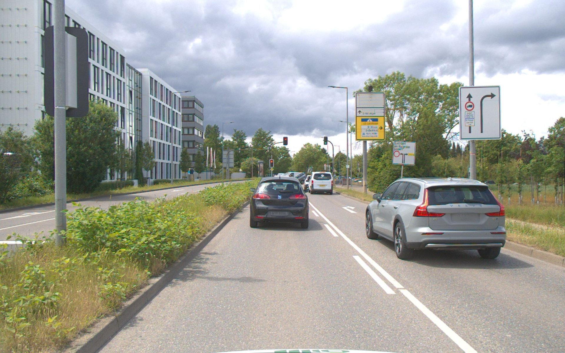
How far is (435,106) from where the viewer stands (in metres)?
59.2

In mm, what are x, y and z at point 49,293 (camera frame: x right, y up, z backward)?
(-2298, -1105, -4604)

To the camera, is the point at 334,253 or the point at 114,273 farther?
the point at 334,253

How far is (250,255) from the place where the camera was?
9.07m

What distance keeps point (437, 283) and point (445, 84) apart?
170ft

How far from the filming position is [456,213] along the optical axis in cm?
783

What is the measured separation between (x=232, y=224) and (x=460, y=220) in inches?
321

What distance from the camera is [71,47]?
7.69m

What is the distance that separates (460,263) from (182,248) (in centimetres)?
480

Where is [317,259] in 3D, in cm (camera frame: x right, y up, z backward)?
(56, -151, -872)

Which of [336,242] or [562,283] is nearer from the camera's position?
[562,283]

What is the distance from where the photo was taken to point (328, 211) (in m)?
20.6

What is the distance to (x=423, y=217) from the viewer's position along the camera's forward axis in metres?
8.10

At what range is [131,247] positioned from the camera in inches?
273

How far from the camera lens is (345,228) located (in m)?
14.0

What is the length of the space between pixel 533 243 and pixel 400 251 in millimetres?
2710

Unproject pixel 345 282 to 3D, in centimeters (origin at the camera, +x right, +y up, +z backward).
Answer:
(85, -152, -694)

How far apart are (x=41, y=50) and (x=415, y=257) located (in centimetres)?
702

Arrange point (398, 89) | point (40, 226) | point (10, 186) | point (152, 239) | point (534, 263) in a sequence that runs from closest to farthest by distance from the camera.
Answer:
point (152, 239) → point (534, 263) → point (40, 226) → point (10, 186) → point (398, 89)

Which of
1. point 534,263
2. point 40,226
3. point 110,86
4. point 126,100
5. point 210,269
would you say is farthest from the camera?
point 126,100

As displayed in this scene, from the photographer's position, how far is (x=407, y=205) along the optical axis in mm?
8960

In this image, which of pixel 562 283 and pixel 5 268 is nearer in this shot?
pixel 5 268

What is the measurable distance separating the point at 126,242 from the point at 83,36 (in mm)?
3439
